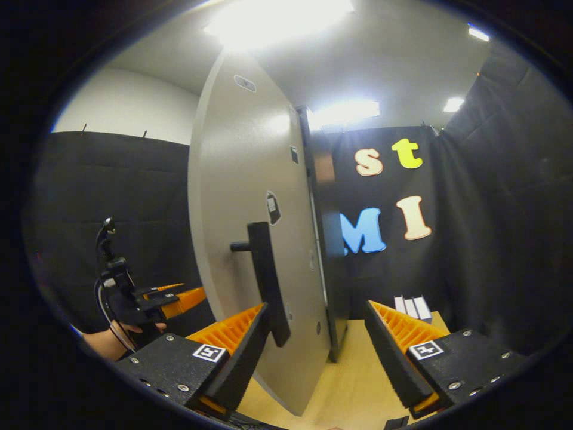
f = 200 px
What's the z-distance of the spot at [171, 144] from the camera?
Looks like 376 mm.
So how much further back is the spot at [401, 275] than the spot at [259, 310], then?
Estimated 556 mm.
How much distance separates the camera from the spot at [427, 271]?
Roughly 668 mm from the viewpoint.
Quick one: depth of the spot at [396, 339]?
Depth: 70 mm.
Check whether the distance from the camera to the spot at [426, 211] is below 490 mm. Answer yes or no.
no
